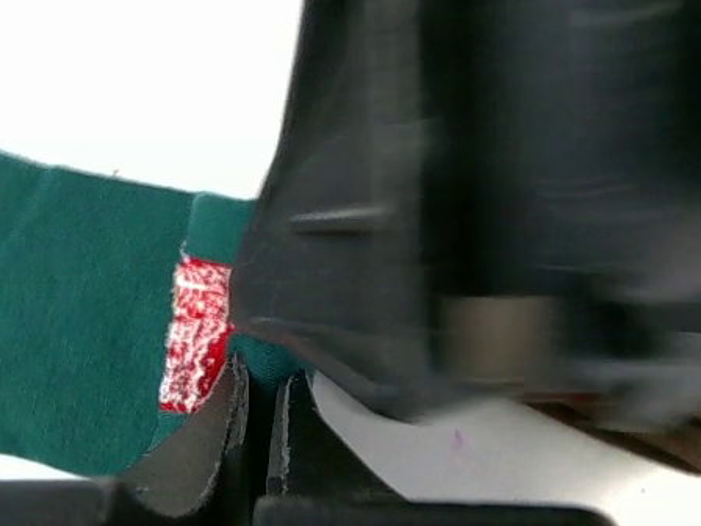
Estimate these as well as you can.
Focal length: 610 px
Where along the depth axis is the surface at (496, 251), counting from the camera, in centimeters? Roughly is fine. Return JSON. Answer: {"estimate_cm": 7}
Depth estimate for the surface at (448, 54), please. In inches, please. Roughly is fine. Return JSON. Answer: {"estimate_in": 3}
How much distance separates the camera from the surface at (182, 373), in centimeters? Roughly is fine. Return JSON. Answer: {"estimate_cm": 15}
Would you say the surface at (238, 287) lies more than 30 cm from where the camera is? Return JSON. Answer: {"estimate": false}
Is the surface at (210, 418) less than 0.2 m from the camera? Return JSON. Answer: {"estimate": true}
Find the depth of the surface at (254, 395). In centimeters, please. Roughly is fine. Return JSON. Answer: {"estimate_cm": 12}
